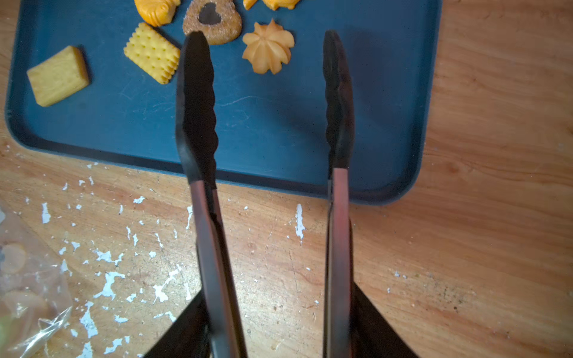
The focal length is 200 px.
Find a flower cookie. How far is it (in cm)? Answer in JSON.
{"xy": [267, 46], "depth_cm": 17.3}
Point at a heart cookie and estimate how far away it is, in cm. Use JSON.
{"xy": [214, 19], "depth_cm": 17.5}
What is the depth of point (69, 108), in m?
0.198
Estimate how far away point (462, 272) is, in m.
0.166
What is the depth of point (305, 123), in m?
0.177
